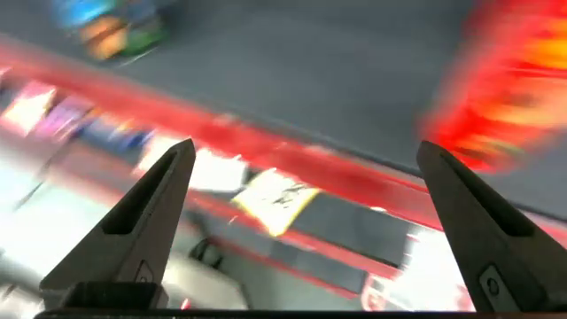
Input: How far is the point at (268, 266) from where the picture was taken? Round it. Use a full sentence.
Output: Relative to the camera, the point at (268, 266) sits at a depth of 107 cm.
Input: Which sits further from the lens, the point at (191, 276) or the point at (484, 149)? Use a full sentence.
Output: Comparing the point at (191, 276) and the point at (484, 149), the more distant object is the point at (191, 276).
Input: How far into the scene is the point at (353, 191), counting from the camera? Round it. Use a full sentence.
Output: The estimated depth of the point at (353, 191) from the camera is 24 cm.
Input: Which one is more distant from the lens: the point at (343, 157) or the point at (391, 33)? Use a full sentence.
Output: Given the point at (343, 157) and the point at (391, 33), the farther one from the lens is the point at (391, 33).
